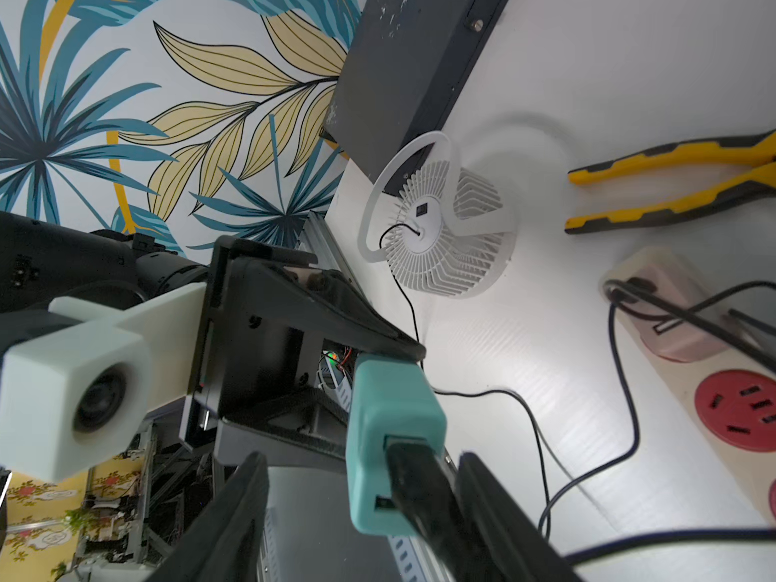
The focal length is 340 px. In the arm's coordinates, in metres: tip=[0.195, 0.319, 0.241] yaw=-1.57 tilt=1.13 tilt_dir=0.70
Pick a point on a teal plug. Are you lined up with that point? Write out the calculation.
Teal plug: at (395, 410)
Spot straight below the gripper: (645, 425)
Gap right in the image ≈ 0.008 m (measured parallel to the ground, though from here the point appears left of the landing spot)
Gap up in the image ≈ 0.015 m
Image right, in the arm's axes = (cos(yaw), sin(yaw)) = (cos(-1.57), sin(-1.57)) = (0.001, -1.000)
Image up, in the arm's axes = (-sin(yaw), cos(yaw)) = (1.000, 0.001)
Move = gap right × image right + gap up × image up = 0.008 × (0.001, -1.000) + 0.015 × (1.000, 0.001) = (0.015, -0.008) m
Goal = tip + move = (0.195, 0.319) + (0.015, -0.008) = (0.210, 0.311) m
Length of the move = √(0.015² + (-0.008)²) = 0.017 m
Lined up (within 0.02 m)? 0.017 < 0.02, so yes
